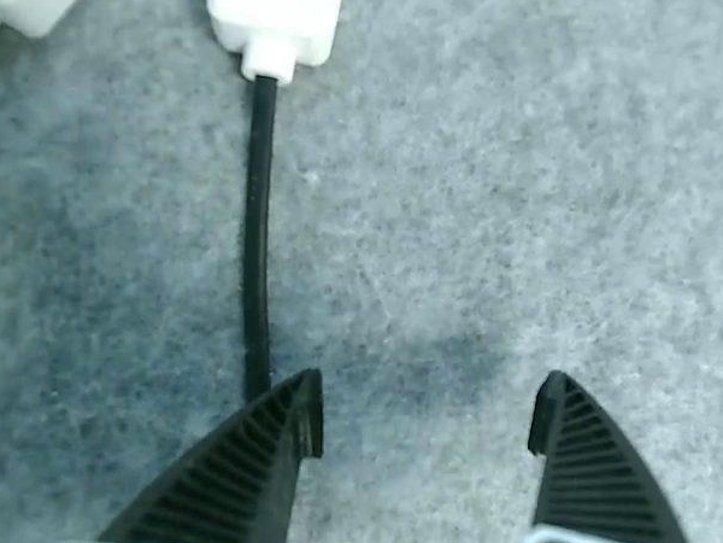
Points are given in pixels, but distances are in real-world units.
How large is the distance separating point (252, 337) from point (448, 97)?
77 mm

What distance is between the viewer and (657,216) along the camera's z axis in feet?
0.457

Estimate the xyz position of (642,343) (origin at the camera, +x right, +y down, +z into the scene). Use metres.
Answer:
(0.071, 0.018, 0.136)

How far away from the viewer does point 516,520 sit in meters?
0.129

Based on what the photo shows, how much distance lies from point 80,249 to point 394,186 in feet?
0.246

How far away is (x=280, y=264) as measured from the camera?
0.427 ft

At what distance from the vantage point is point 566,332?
135mm

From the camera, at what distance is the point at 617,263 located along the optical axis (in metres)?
0.137

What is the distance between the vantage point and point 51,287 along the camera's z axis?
0.409 feet

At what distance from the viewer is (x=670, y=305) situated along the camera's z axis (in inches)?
5.41

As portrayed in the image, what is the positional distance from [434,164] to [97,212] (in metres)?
0.081

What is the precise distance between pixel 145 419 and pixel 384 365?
5.6 cm

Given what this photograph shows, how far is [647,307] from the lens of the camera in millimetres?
137

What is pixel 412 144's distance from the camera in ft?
0.446

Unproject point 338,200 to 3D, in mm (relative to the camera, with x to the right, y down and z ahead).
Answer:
(-6, -17, 133)

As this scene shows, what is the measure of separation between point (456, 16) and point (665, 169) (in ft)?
0.220

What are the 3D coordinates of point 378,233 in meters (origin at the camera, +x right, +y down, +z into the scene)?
(0.004, -0.009, 0.133)
